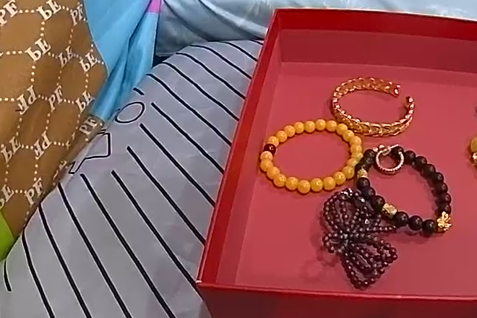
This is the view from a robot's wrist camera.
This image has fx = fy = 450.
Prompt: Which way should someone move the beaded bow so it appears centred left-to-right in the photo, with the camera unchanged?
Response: Left

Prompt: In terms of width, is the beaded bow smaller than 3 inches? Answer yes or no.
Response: Yes

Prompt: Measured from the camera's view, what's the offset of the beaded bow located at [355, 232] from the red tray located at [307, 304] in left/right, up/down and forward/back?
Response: Right 1.1 inches, up 1.0 inches and forward 2.4 inches

